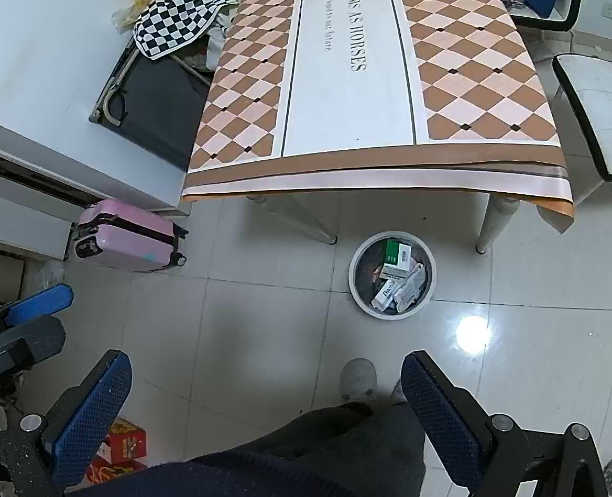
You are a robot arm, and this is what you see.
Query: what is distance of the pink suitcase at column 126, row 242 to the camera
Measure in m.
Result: 1.270 metres
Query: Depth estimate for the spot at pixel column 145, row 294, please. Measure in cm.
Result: 160.6 centimetres
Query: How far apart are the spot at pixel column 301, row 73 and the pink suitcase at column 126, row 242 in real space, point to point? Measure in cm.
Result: 108.1 centimetres
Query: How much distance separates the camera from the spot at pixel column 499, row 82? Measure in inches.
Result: 17.4 inches
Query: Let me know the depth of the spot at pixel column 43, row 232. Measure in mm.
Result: 1854 millimetres
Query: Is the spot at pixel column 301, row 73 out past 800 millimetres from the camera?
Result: No
